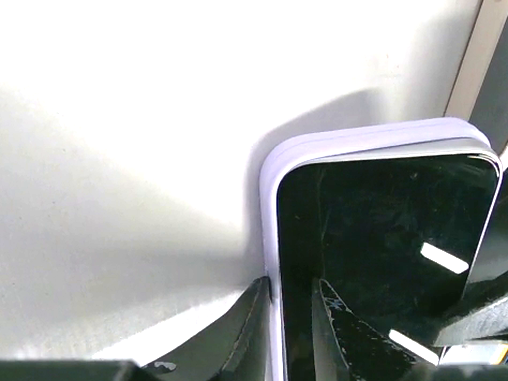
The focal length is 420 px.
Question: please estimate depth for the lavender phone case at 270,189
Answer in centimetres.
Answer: 12.0cm

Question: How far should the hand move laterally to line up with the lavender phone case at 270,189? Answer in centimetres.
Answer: 0.5cm to the left

